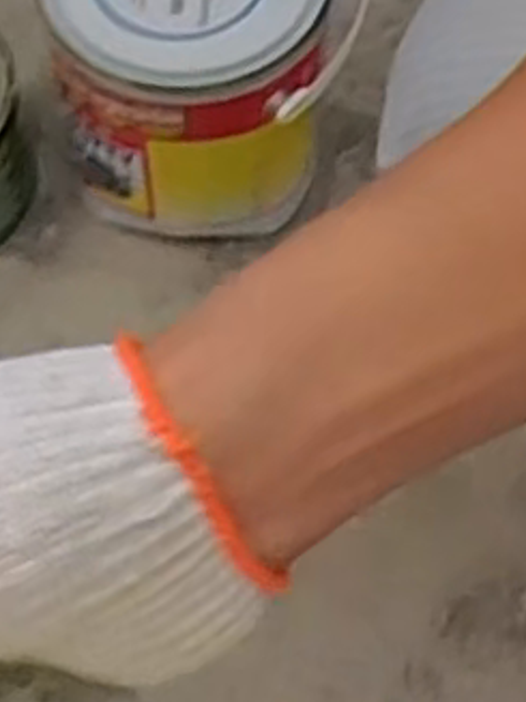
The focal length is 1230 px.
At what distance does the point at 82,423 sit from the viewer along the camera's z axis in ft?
0.761

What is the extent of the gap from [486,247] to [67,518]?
0.101 meters

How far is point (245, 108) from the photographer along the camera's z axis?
629 mm

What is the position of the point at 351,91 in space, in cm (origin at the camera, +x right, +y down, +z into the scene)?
(5.9, -17.4, 80.7)

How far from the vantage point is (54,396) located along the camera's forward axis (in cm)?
23.5

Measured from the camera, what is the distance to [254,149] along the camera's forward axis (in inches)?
25.77

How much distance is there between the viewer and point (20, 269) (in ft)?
2.435

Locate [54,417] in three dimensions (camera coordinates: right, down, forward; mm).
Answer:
(-39, 12, 232)

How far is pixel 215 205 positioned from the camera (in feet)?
2.324

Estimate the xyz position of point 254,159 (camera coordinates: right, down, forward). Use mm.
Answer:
(-5, -105, 665)

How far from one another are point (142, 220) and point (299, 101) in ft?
0.470

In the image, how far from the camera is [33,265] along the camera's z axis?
74.3cm

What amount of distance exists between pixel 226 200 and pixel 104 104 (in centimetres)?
10.7

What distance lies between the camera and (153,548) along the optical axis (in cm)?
23.6

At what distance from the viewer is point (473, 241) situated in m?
0.256
